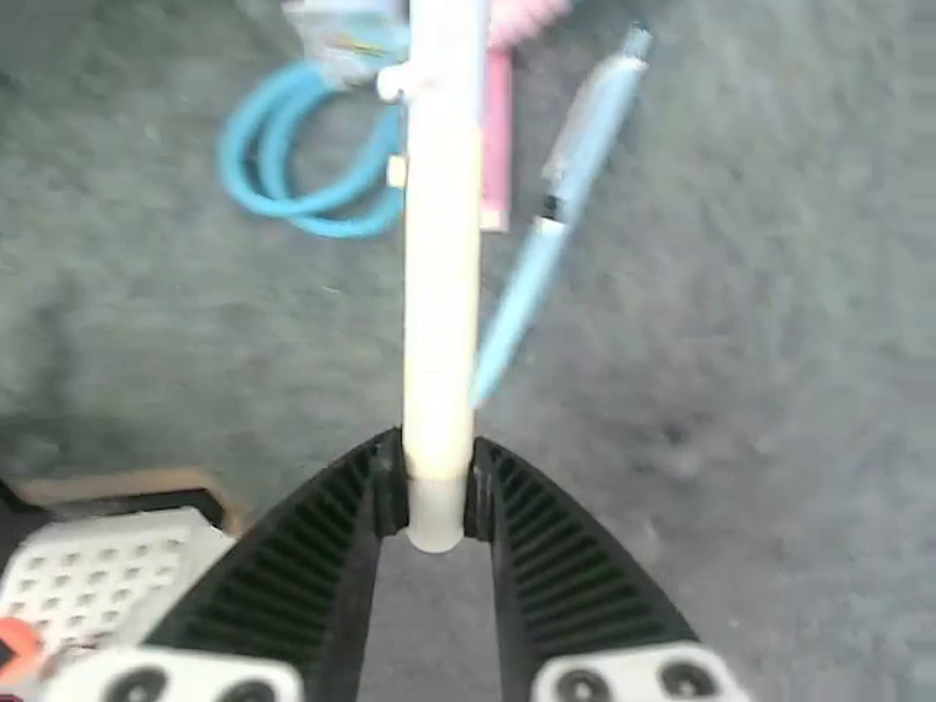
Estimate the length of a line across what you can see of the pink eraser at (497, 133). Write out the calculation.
True size ≈ 5.7 cm
Edge pixels: (495, 230), (500, 51)
Apparent size = √((500 − 495)² + (230 − 51)²) = 179 px
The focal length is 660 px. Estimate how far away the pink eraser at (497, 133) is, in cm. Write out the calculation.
Depth = focal length × true size / apparent size = 660 × 5.7 / 179 = 21.0 cm
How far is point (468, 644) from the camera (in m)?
0.27
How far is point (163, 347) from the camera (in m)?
0.23
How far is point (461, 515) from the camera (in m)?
0.13
